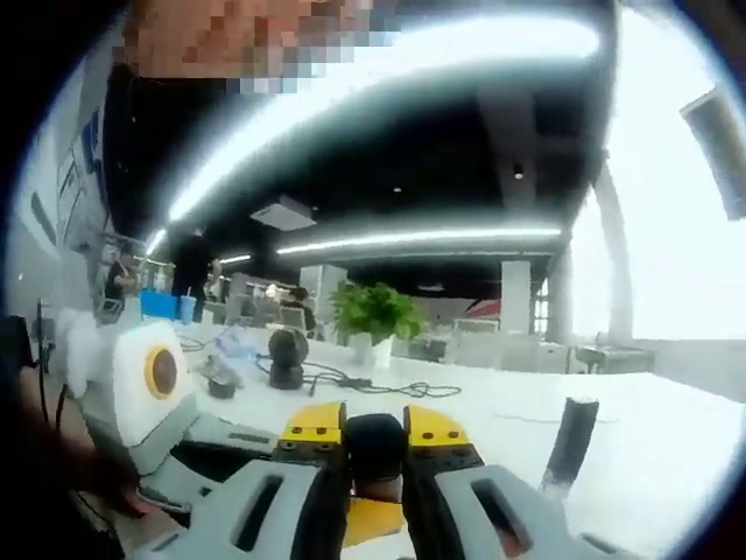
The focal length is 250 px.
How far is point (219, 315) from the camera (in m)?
3.925
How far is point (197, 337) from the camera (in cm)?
76.5
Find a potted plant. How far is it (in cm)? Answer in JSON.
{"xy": [371, 314], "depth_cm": 84.5}
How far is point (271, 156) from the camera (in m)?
2.427
